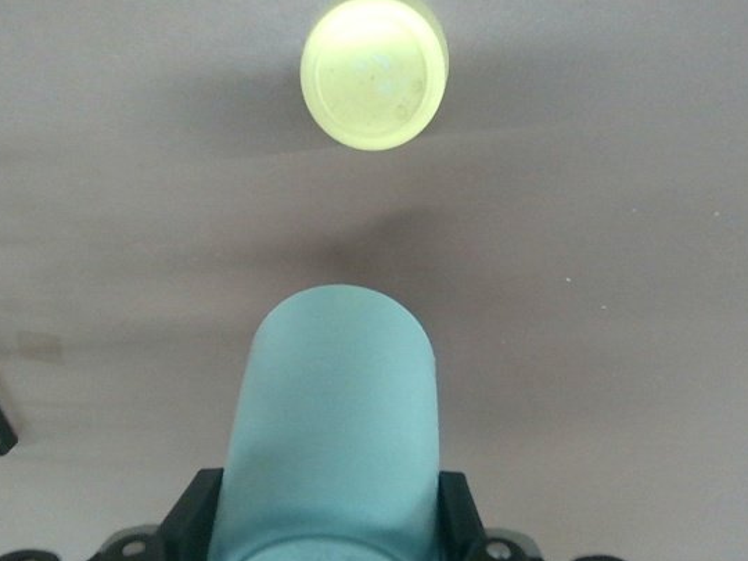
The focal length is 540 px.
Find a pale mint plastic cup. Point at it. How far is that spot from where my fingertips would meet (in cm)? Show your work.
Where the fingertips would meet: pixel (335, 496), depth ≈ 16.4 cm
Pale mint plastic cup: pixel (326, 542), depth ≈ 11.8 cm
Forward = object depth - fingertip depth = 11.8 - 16.4 = -4.6 cm
Right of the fingertips ≈ 0.1 cm
Down from the fingertips ≈ -0.7 cm
Total distance = sqrt(forward^2 + right^2 + down^2) = sqrt((-4.6)^2 + 0.1^2 + (-0.7)^2) = 4.7 cm
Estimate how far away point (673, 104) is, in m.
0.287
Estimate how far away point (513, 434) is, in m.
0.390
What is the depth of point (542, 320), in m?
0.348
